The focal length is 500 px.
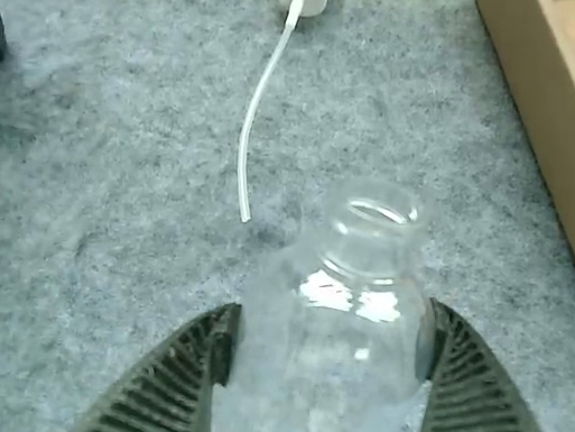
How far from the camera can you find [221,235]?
0.645 feet

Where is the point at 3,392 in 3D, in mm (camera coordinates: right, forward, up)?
(-100, 182, -62)

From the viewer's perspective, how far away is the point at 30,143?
0.695 feet

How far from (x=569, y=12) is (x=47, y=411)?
26.3 centimetres

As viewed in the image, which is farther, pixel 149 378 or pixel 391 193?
pixel 391 193

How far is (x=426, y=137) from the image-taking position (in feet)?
0.675

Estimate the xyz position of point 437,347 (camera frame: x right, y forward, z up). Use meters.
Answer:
(0.034, 0.114, -0.030)

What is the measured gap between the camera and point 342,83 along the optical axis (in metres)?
0.215

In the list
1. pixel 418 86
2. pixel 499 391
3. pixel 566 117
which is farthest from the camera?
pixel 418 86

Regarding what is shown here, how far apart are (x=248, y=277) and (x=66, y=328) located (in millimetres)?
68

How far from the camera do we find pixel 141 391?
92 mm

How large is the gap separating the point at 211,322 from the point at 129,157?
0.371 feet

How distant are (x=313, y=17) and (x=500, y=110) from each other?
0.297 ft

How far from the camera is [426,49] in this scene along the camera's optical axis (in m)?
0.219

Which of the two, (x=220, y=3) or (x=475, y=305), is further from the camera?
(x=220, y=3)

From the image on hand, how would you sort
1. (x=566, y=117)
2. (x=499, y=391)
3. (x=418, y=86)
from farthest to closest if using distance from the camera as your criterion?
(x=418, y=86) > (x=566, y=117) > (x=499, y=391)

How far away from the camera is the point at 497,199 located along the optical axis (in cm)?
19.7

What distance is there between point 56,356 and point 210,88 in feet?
0.395

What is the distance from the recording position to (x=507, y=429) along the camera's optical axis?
0.084 m

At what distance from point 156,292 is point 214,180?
0.161ft

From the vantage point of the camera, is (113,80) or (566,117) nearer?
(566,117)

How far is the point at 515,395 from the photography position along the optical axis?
91mm

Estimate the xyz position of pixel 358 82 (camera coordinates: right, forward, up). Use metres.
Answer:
(0.030, 0.215, 0.057)
